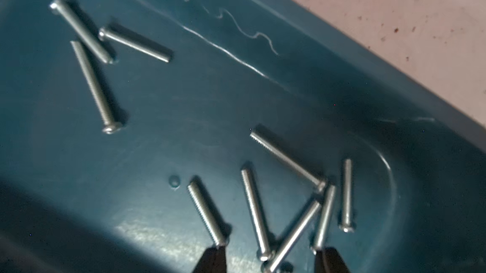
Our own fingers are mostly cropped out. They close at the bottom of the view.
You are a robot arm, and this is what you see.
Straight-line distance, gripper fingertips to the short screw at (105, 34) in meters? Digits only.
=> 0.121
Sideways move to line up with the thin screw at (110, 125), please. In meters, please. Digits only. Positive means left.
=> 0.082
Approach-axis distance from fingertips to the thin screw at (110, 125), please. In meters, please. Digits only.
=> 0.054
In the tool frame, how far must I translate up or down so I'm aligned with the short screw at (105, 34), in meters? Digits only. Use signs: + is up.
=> 0.056
